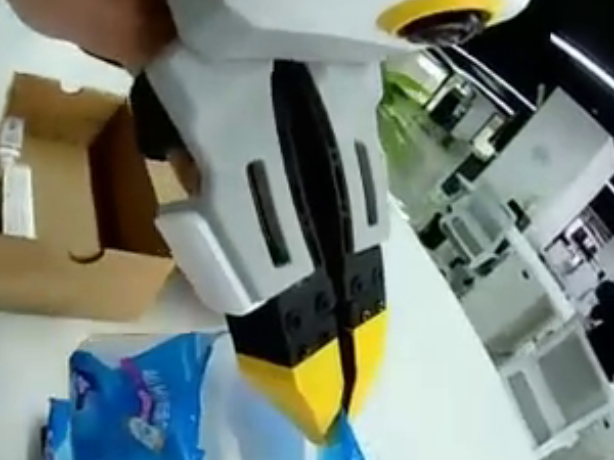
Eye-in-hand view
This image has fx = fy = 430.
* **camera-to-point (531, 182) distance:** 500.4 cm
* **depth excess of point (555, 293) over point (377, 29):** 280.3 cm
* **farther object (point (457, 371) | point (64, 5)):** Point (457, 371)
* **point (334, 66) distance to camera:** 12.6 cm
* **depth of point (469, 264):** 316.1 cm
